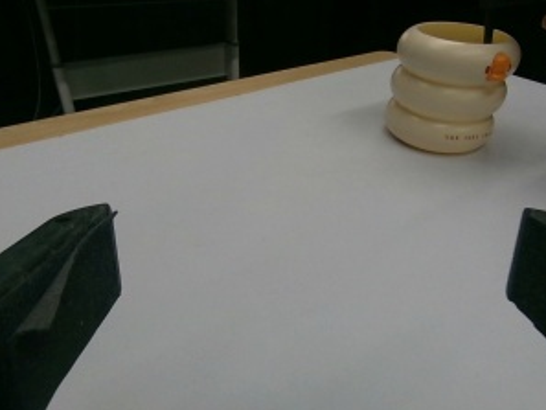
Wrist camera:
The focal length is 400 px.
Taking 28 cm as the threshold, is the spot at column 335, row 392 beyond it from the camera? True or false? False.
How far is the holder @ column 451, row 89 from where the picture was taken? 33.3 cm.
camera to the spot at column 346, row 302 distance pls 22.6 cm.
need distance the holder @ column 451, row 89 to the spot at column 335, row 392 26.6 cm.
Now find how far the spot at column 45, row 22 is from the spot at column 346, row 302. 155.4 cm.
